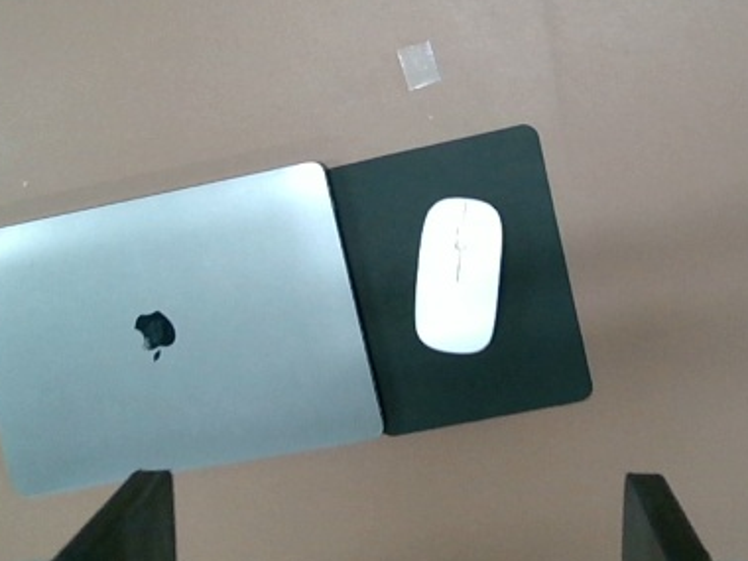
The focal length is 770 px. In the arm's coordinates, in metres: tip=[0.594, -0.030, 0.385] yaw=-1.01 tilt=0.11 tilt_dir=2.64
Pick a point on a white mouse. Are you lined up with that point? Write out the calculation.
White mouse: at (463, 233)
Going straight down, the gripper lands at: (487, 213)
Offset right in the picture ≈ -0.018 m
Offset up in the picture ≈ -0.015 m
Picture right, in the arm's axes = (cos(yaw), sin(yaw)) = (cos(-1.01), sin(-1.01)) = (0.532, -0.847)
Picture up, in the arm's axes = (-sin(yaw), cos(yaw)) = (0.847, 0.532)
Move = offset right × picture right + offset up × picture up = -0.018 × (0.532, -0.847) + (-0.015) × (0.847, 0.532) = (-0.022, 0.007) m
Goal = tip + move = (0.594, -0.030) + (-0.022, 0.007) = (0.572, -0.023) m
Length of the move = √((-0.022)² + 0.007²) = 0.023 m
Lined up (within 0.02 m)? 0.023 ≥ 0.02, so no
